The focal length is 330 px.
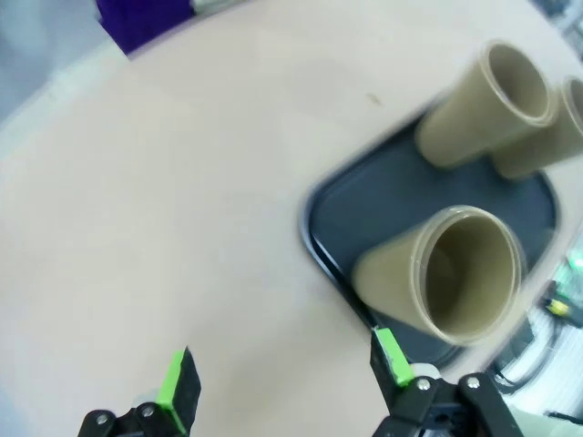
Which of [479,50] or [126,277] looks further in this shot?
[479,50]

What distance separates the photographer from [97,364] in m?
0.295

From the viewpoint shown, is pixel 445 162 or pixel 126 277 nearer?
pixel 126 277

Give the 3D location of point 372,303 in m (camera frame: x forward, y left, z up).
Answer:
(0.299, -0.079, -0.077)

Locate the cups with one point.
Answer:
(455,283)

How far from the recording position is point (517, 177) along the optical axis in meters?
0.358

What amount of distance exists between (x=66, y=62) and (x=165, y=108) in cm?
147.8

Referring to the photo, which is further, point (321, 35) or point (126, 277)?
point (321, 35)

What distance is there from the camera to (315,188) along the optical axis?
13.35 inches

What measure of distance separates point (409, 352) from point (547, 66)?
55.2cm

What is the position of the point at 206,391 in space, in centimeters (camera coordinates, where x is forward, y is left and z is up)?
(30.6, 8.6, -17.5)

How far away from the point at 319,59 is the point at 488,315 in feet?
1.070

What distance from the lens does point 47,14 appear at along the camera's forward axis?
1.268 metres

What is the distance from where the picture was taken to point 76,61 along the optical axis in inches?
48.78

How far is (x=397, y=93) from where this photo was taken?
1.204 ft

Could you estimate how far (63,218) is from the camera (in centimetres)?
31.0

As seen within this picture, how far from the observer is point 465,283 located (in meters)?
0.251

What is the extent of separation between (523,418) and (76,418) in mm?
699
